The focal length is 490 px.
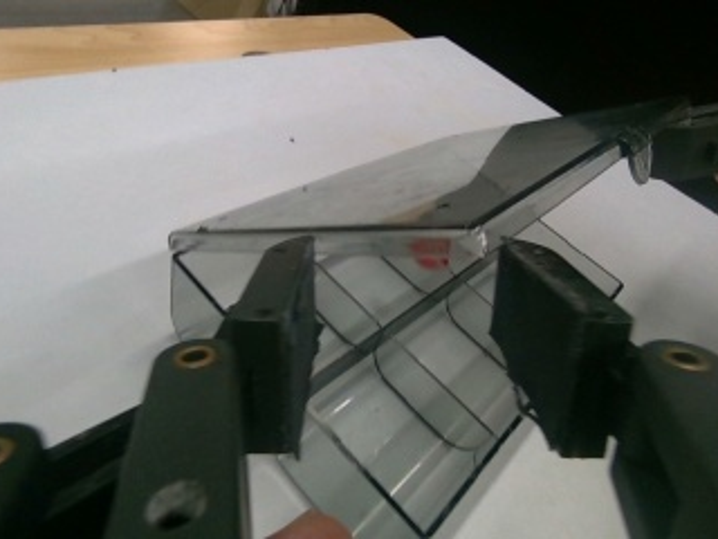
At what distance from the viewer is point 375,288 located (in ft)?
0.823

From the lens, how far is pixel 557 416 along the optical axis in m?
0.076

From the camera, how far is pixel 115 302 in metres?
0.201

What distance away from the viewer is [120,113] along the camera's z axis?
0.285m

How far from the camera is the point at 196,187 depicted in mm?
263

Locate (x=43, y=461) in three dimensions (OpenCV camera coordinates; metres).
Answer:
(-0.037, 0.023, 0.056)

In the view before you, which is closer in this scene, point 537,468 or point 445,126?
point 537,468

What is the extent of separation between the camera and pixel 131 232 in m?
0.227

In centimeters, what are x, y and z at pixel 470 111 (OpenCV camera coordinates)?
(10.2, -14.6, 44.8)

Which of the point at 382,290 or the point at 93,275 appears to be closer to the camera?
the point at 93,275

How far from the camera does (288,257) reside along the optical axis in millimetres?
97

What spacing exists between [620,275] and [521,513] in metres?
0.208

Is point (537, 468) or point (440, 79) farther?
point (440, 79)

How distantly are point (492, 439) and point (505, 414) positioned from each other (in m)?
0.017

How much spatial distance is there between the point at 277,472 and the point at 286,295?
0.382 feet

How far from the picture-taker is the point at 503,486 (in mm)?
200

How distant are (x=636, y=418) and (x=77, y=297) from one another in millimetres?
200
